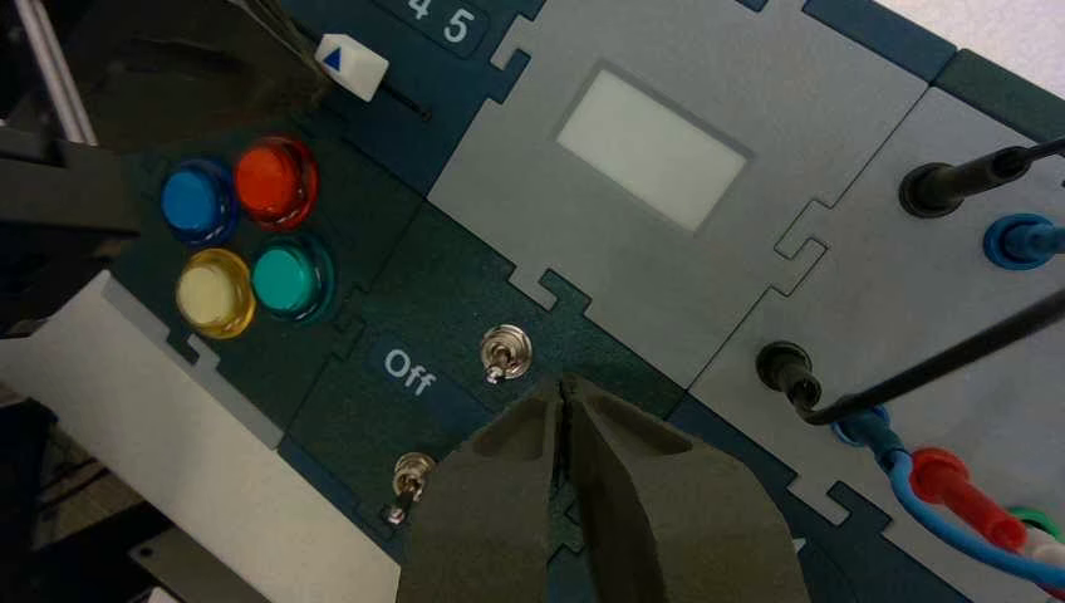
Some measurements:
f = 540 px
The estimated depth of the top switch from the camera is 16.8 cm.
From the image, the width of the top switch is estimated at 1.7 cm.
